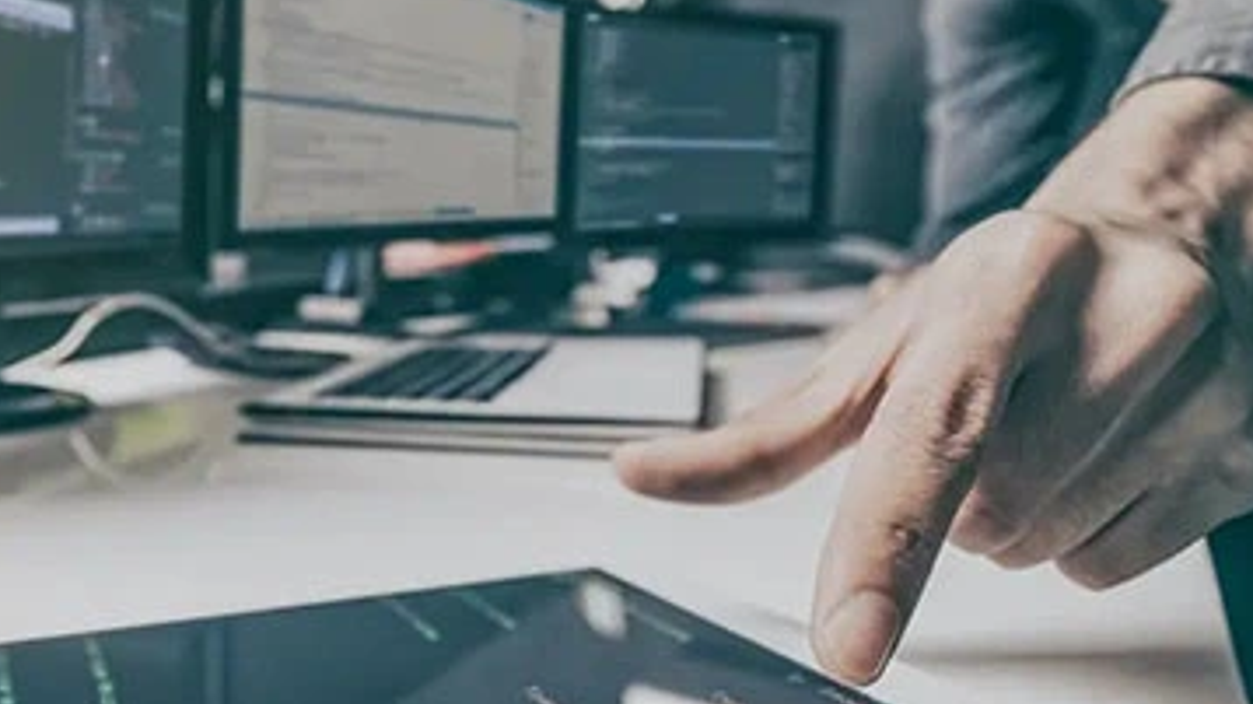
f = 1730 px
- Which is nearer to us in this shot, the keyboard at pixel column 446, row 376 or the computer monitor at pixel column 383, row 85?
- the keyboard
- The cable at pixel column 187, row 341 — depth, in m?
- approximately 1.79 m
